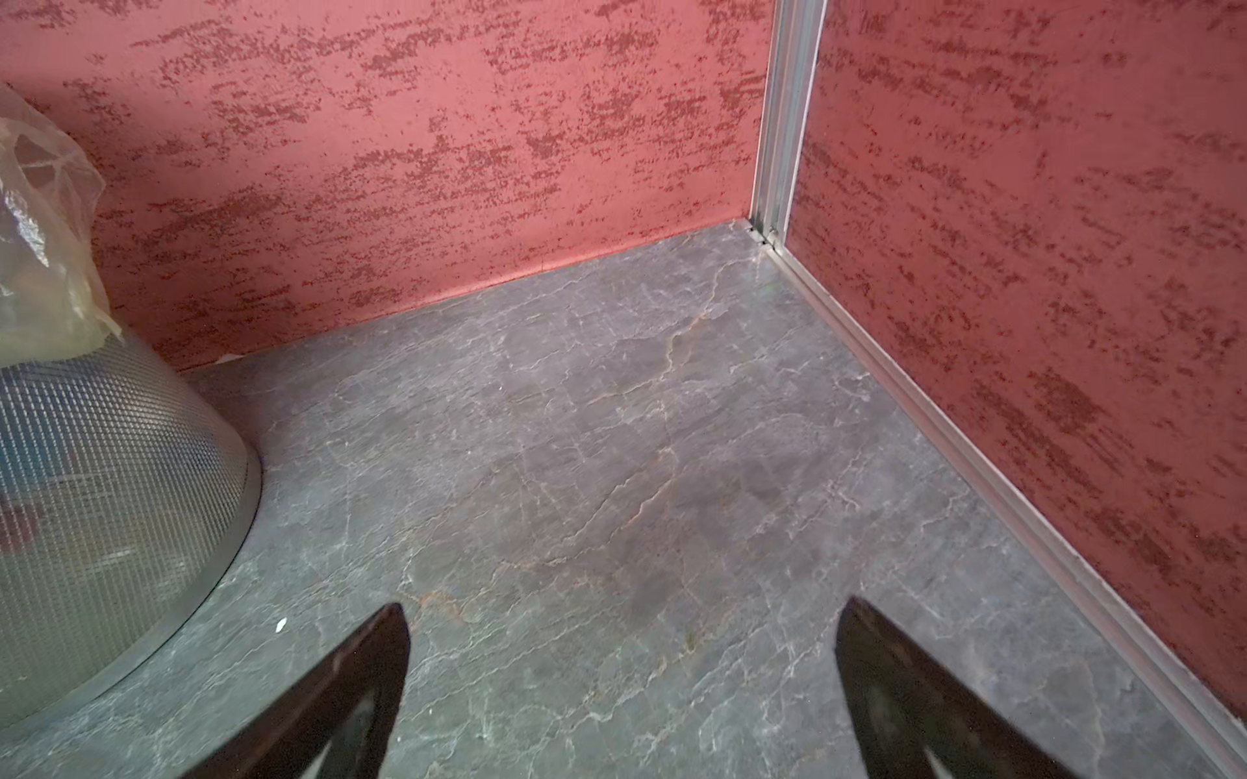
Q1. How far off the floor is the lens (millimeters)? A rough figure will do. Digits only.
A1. 281

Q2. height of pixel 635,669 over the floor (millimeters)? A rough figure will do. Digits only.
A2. 0

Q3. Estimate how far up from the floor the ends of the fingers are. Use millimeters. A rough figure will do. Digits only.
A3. 177

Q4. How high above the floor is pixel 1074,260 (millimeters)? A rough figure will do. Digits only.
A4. 104

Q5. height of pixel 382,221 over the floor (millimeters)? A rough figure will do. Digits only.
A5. 81

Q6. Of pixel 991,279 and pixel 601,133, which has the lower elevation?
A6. pixel 991,279

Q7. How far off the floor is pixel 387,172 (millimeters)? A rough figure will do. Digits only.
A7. 121

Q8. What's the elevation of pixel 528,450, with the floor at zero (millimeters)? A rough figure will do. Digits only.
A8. 0

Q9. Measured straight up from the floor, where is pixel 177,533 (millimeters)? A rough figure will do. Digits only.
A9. 47

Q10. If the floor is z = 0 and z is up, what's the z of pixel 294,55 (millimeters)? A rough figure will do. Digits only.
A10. 211

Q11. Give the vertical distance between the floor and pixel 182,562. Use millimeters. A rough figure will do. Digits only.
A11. 32

